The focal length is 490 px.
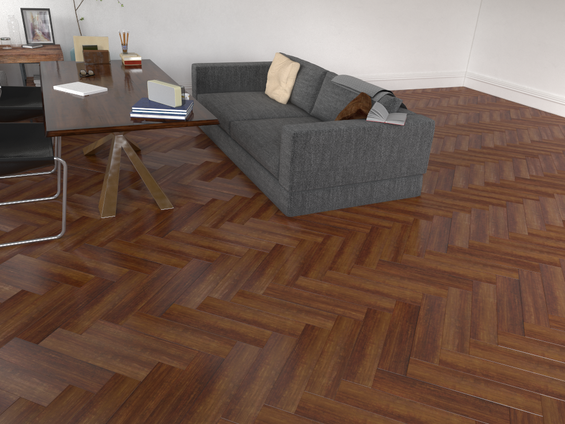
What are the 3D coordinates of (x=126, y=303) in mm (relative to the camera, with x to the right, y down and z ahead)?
(-834, 430, 2609)

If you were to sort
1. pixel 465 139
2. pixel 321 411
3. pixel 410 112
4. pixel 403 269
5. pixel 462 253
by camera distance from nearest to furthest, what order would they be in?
pixel 321 411 → pixel 403 269 → pixel 462 253 → pixel 410 112 → pixel 465 139

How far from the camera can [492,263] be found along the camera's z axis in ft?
10.4

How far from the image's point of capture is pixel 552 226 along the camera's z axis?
370 centimetres

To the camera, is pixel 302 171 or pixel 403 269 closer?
pixel 403 269

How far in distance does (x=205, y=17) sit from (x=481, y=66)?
4.57 metres

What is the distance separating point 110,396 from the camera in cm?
205

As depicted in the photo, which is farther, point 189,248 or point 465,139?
point 465,139

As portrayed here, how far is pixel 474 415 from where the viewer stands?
6.75ft

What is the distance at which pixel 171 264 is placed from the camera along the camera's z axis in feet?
9.73

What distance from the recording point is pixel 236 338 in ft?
7.91

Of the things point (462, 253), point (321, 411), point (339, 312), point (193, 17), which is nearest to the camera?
point (321, 411)

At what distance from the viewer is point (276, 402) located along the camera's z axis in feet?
6.78

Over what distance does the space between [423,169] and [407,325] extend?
177cm

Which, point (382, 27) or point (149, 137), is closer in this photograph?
point (149, 137)

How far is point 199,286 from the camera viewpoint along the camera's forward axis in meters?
2.78

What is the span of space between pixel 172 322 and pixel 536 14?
275 inches

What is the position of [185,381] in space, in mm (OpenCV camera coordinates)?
(-427, 695, 2147)

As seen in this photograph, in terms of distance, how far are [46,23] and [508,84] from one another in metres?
6.42

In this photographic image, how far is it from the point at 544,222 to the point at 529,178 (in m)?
0.96

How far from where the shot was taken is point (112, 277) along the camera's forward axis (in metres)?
2.81

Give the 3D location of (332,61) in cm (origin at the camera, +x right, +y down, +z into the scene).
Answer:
(74, -235, 713)

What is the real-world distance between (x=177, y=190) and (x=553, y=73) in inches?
226
